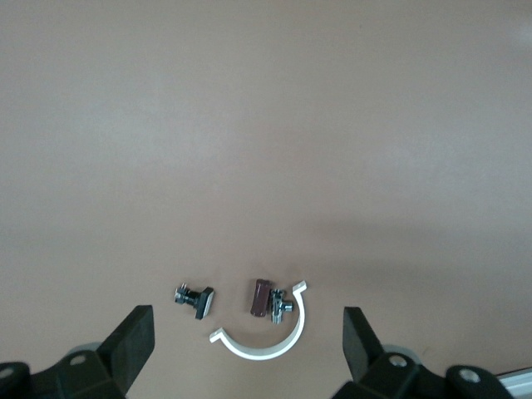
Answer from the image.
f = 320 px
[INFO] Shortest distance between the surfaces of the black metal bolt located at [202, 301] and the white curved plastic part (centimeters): 3.7
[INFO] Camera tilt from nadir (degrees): 5
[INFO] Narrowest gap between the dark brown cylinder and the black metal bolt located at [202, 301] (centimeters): 7.0
